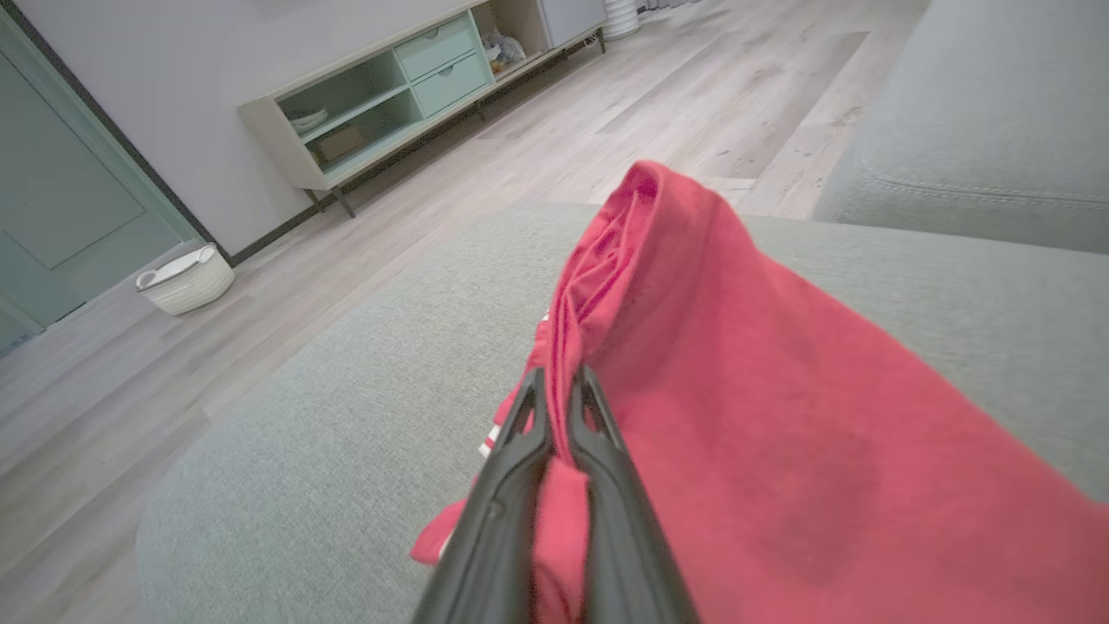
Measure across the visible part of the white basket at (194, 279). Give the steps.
Physical size ≈ 33.2 cm
Endpoints: (148, 300), (229, 264)
Size in the image = √((229 − 148)² + (300 − 264)²) = 89 px
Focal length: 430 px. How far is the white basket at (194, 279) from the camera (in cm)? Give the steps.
Distance = focal length × physical size ÷ size in the image = 430 × 33.2 ÷ 89 = 160.4 cm
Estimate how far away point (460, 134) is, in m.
2.254
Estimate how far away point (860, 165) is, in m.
0.412
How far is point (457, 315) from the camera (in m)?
0.345
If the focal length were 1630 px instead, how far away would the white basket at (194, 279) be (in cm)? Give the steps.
Distance = focal length × physical size ÷ size in the image = 1630 × 33.2 ÷ 89 = 608.0 cm
